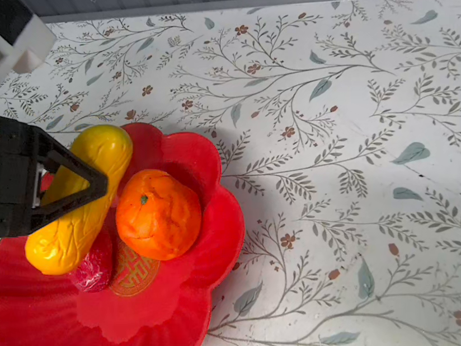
Tell me: right or left, which way does the red flower-shaped fruit bowl seen at (125, 335) have to move to be centred across the width of the photo?
Answer:
Right.
Camera stays still; the small round orange plastic fruit seen at (158, 211) moves. Right or left to be horizontally centred?
Answer:
Right.
Is the small round orange plastic fruit seen at (158, 211) more than 200 millimeters wide? True or false?
Answer:
False.
To drag the red flower-shaped fruit bowl seen at (125, 335) across to the small round orange plastic fruit seen at (158, 211), does it go up or down in the image?
Answer:
Up.
